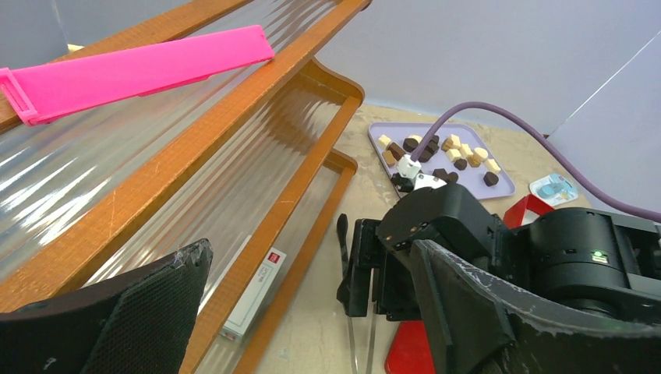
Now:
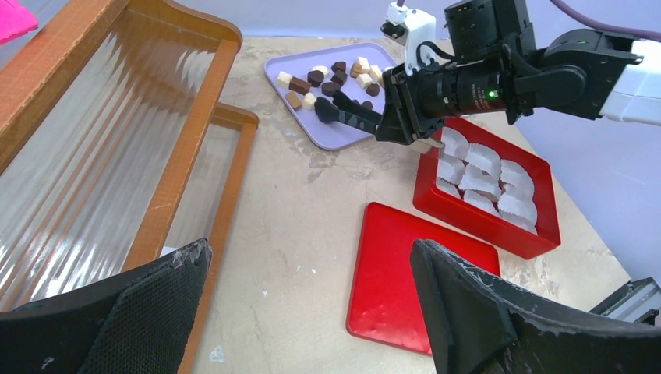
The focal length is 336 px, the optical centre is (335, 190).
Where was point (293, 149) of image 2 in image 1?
[381, 199]
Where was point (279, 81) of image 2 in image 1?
[379, 141]
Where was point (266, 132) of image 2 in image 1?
[361, 179]
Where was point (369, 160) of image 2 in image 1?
hidden
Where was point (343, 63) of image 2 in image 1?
[436, 137]
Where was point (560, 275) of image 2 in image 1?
out of view
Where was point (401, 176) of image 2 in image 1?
hidden
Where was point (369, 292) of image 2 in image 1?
hidden
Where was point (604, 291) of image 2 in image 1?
out of view
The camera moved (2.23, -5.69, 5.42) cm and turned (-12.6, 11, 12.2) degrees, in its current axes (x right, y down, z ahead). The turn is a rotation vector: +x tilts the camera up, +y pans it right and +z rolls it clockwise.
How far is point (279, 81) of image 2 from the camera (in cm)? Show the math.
In image 1: (379, 141)
Lens distortion: small
With the camera's turn undone = (379, 141) rotated by (12.6, -11, -12.2) degrees = (295, 61)
Disparity in y = 61 - 81 = -20 px
Pixels from centre = 61 - 190 = -129 px
Depth = (focal length * move down - pixels from centre * move ahead) / disparity = (336 * (-5.69) - (-129) * 5.42) / (-20) = (-1911.84 - (-699.18)) / (-20) = -1212.66 / (-20) = 60.6 cm
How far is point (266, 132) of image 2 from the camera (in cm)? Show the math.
In image 1: (361, 179)
Lens distortion: small
With the camera's turn undone = (361, 179) rotated by (12.6, -11, -12.2) degrees = (285, 105)
Disparity in y = 105 - 132 = -27 px
Pixels from centre = 105 - 190 = -85 px
Depth = (focal length * move down - pixels from centre * move ahead) / disparity = (336 * (-5.69) - (-85) * 5.42) / (-27) = (-1911.84 - (-460.7)) / (-27) = -1451.14 / (-27) = 53.7 cm
